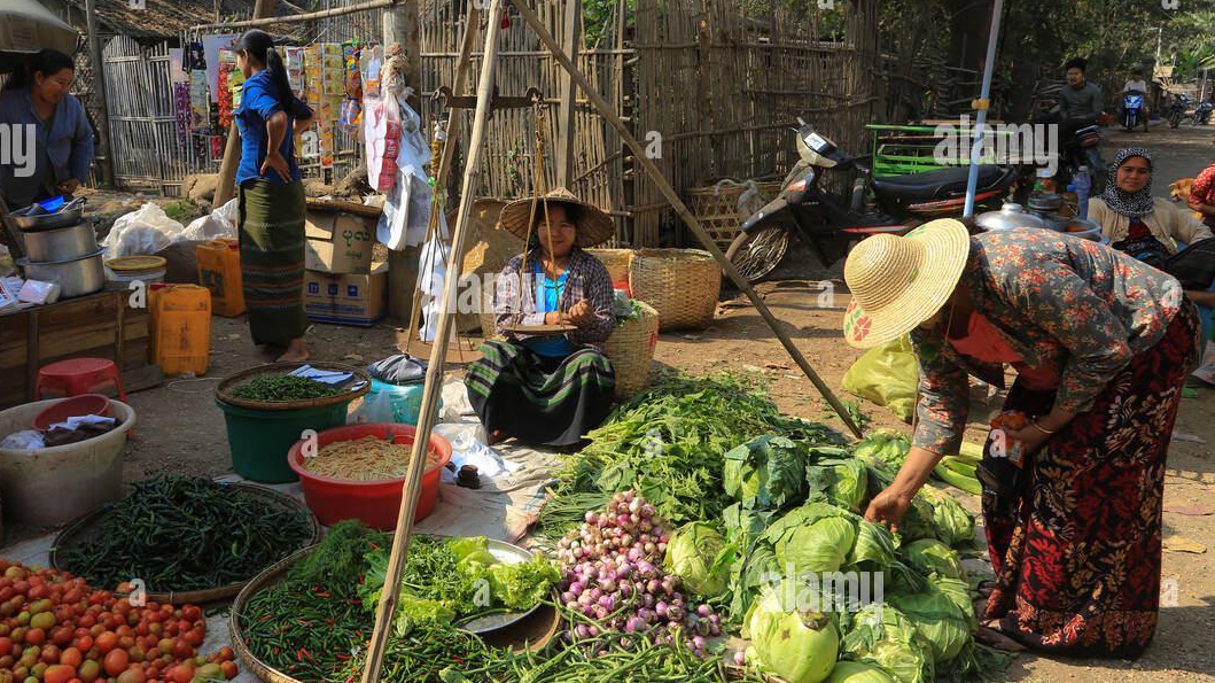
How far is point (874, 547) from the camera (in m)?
3.01
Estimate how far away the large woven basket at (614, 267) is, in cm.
696.1
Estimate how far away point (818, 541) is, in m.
3.01
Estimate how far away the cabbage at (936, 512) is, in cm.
359.4
